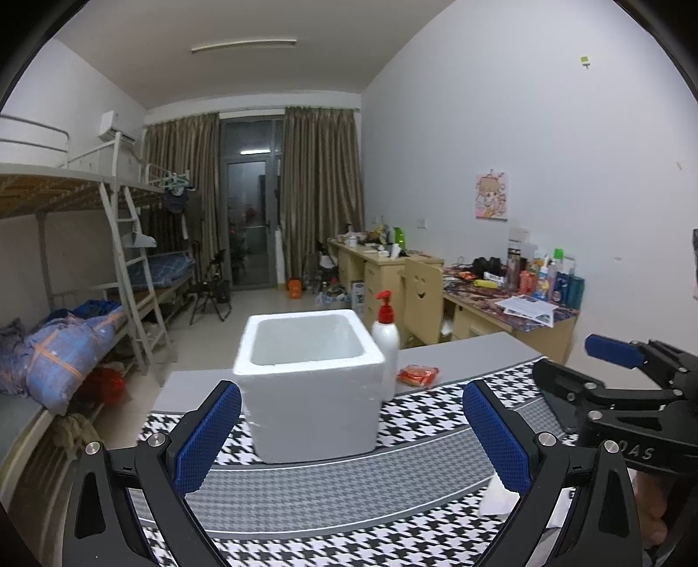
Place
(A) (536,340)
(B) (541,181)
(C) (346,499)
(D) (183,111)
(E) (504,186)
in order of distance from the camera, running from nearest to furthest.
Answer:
1. (C) (346,499)
2. (A) (536,340)
3. (B) (541,181)
4. (E) (504,186)
5. (D) (183,111)

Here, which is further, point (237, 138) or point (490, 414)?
point (237, 138)

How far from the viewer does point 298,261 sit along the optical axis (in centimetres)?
376.5

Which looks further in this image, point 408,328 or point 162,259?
point 162,259

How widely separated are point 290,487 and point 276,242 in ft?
12.492

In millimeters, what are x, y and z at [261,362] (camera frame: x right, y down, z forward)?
(-135, 89, 387)

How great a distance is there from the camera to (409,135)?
2276mm

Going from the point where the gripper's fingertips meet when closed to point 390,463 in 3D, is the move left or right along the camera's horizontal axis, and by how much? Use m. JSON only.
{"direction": "right", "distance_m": 0.056}

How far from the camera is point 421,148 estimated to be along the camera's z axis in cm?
213.0

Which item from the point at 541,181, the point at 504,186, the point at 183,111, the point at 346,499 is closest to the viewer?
the point at 346,499

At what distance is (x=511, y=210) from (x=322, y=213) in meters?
2.839

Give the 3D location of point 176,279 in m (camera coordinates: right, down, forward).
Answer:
(-2.035, -0.279, 2.641)

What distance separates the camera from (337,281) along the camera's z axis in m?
3.249

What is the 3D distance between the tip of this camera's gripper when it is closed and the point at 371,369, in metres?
0.174

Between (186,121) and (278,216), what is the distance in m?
2.172

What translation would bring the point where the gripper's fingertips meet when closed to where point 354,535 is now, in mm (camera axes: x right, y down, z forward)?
(4, 227, 89)

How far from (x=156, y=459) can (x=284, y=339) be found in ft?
1.255

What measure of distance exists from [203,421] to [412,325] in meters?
1.477

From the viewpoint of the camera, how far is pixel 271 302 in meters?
3.306

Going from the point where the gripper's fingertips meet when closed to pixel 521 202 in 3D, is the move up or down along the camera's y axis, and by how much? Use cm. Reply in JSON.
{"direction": "up", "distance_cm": 61.4}

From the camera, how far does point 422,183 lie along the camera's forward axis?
2234 millimetres

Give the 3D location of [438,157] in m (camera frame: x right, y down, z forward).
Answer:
(0.726, -1.217, 1.912)

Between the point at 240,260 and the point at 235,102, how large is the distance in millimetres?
2456

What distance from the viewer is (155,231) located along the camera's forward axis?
9.951ft

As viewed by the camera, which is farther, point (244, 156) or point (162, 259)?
point (244, 156)

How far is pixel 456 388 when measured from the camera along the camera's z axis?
0.492 meters

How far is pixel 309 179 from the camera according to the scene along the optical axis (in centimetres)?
350.8
